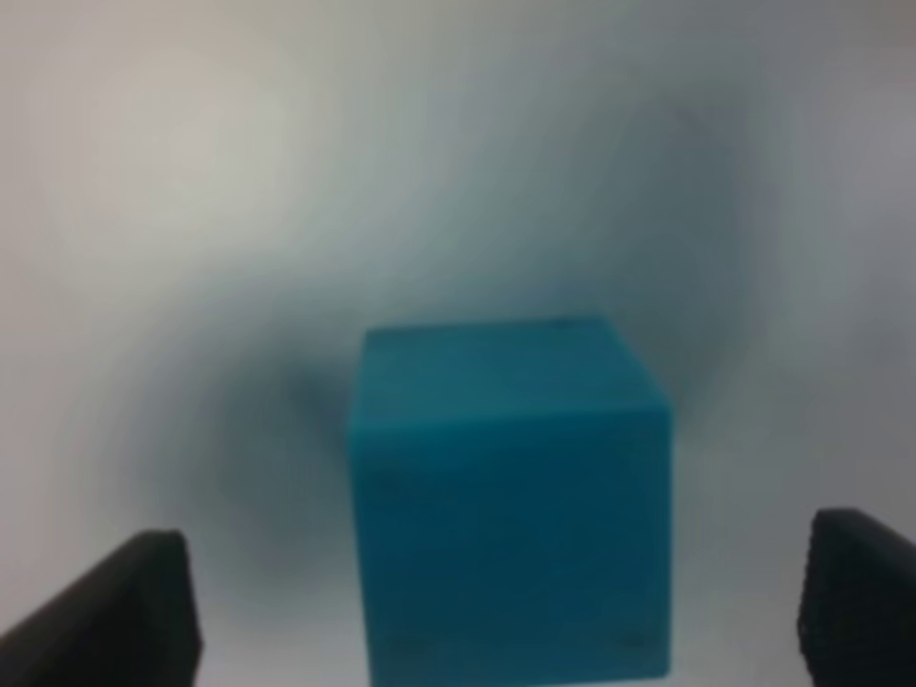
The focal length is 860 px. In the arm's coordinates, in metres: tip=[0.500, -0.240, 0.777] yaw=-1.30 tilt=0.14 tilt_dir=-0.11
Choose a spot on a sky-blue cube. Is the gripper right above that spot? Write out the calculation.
Sky-blue cube: pixel (510, 501)
Going straight down, the gripper lands at: (488, 570)
Error right in the picture: about 0.002 m
Error up in the picture: about 0.015 m
Picture right, in the arm's axes = (cos(yaw), sin(yaw)) = (cos(-1.30), sin(-1.30)) = (0.267, -0.964)
Picture up, in the arm's axes = (-sin(yaw), cos(yaw)) = (0.964, 0.267)
Move = error right * picture right + error up * picture up = 0.002 * (0.267, -0.964) + 0.015 * (0.964, 0.267) = (0.015, 0.002) m
New position = tip + move = (0.500, -0.240) + (0.015, 0.002) = (0.515, -0.238) m
Length of the move = sqrt(0.015^2 + 0.002^2) = 0.015 m
Lined up (within 0.02 m)? 0.015 < 0.02, so yes
